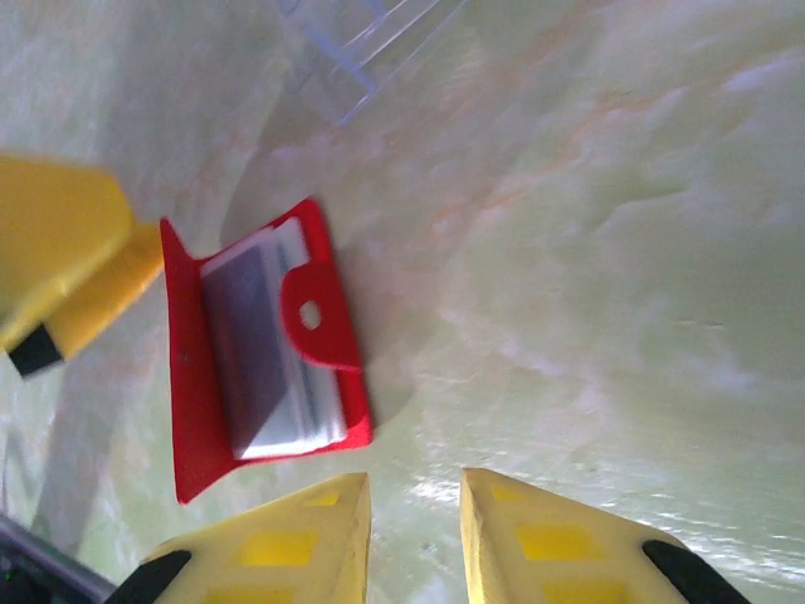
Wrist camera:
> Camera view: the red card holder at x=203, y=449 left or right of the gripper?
Left
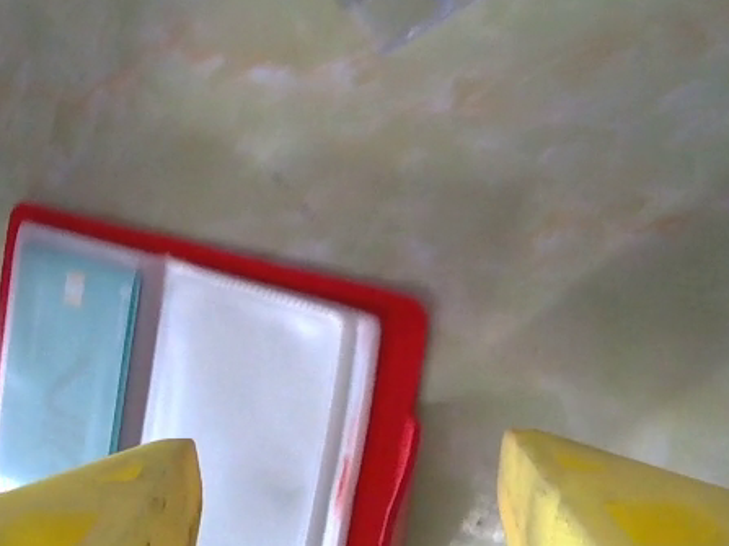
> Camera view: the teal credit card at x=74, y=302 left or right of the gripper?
Left
